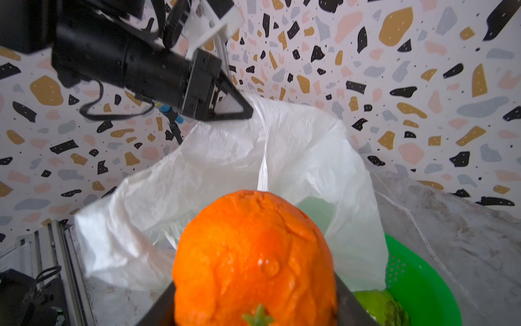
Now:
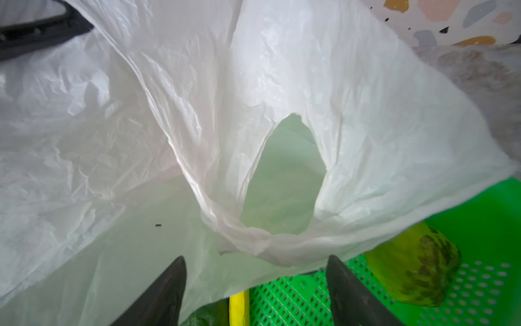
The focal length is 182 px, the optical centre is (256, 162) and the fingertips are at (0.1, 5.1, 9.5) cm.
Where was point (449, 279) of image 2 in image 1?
out of view
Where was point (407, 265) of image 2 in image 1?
[377, 317]
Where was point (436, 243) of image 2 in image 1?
[396, 307]
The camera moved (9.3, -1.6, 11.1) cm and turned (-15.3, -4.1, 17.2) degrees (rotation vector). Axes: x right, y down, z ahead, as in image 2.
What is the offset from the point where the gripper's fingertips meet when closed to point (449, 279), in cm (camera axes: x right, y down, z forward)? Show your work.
In image 1: out of view, so can't triangulate
Depth by eye ≈ 16.2 cm
Right of the camera ≈ 17.2 cm
Down from the camera ≈ 9.7 cm
Offset = (right, down, depth) - fingertips = (17.2, 9.7, 16.2) - (0.1, 5.1, 9.5) = (17.1, 4.6, 6.7) cm
Would closing now pinch that exact spot? no
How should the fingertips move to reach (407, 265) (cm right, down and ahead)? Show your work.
In image 1: (377, 317)
Lens distortion: small, but non-square pixels can throw off triangulation
Depth by eye ≈ 16.1 cm
Right of the camera ≈ 13.4 cm
Down from the camera ≈ 8.5 cm
Offset = (right, down, depth) - fingertips = (13.4, 8.5, 16.1) - (0.1, 5.1, 9.5) = (13.3, 3.4, 6.6) cm
Would closing now pinch that exact spot? no
